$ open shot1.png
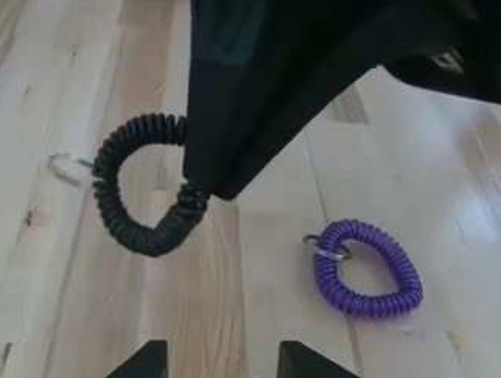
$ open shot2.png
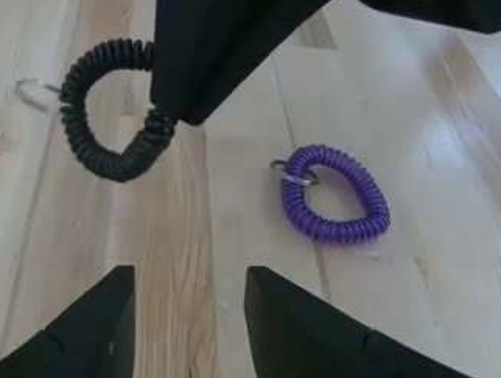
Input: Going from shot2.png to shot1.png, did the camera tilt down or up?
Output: Up.
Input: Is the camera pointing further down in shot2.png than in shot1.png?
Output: Yes.
